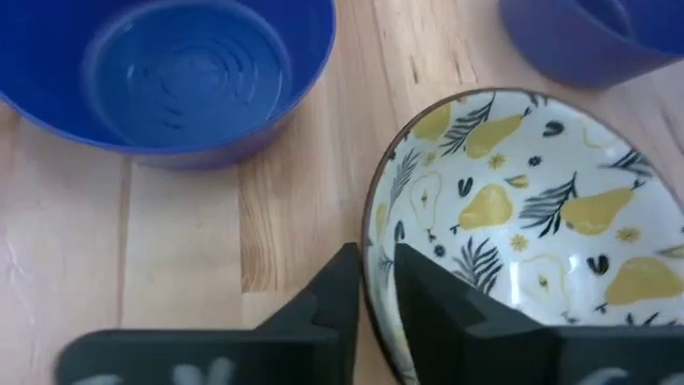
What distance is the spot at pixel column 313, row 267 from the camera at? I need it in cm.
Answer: The spot at pixel column 313, row 267 has a depth from the camera of 13.9cm.
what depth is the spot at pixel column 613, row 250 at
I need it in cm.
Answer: Along the camera's viewing axis, the spot at pixel column 613, row 250 is 13.2cm out.
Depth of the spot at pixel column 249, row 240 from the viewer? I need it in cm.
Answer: Measured from the camera, the spot at pixel column 249, row 240 is 13.8cm away.
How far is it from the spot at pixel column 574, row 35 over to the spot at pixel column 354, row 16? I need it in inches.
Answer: The direct distance between the spot at pixel column 574, row 35 and the spot at pixel column 354, row 16 works out to 4.3in.
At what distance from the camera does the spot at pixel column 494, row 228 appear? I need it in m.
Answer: From the viewpoint of this photo, the spot at pixel column 494, row 228 is 0.146m away.
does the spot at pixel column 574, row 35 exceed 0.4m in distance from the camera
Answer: no
